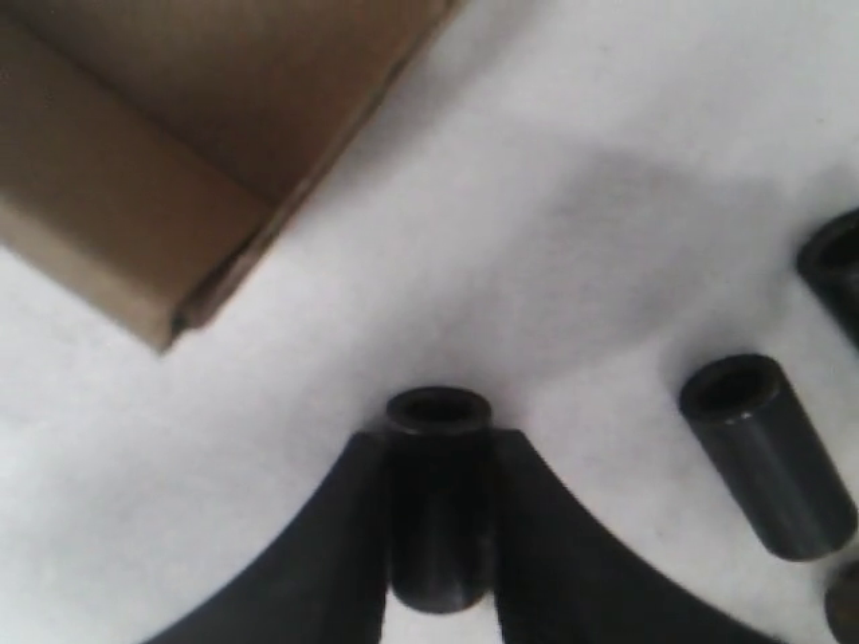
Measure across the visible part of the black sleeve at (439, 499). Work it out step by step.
True span ~ 3.6 cm
Edge pixels: (439, 387), (439, 613)
Span in the image = 613 - 387 = 226 px
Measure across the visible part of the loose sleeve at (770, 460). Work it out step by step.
True span ~ 3.8 cm
Edge pixels: (715, 361), (823, 556)
Span in the image = sqrt((823 - 715)**2 + (556 - 361)**2) = 223 px
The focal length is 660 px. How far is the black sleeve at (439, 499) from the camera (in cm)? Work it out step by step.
Depth = focal length * true span / span in the image = 660 * 3.6 / 226 = 10.5 cm
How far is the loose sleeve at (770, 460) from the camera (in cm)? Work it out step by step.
Depth = focal length * true span / span in the image = 660 * 3.8 / 223 = 11.2 cm
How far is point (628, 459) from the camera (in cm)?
12.7
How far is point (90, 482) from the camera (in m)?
0.12
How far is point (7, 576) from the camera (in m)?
0.12
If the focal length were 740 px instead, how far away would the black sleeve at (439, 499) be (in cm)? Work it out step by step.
Depth = focal length * true span / span in the image = 740 * 3.6 / 226 = 11.8 cm
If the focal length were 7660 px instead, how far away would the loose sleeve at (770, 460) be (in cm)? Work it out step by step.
Depth = focal length * true span / span in the image = 7660 * 3.8 / 223 = 130.5 cm
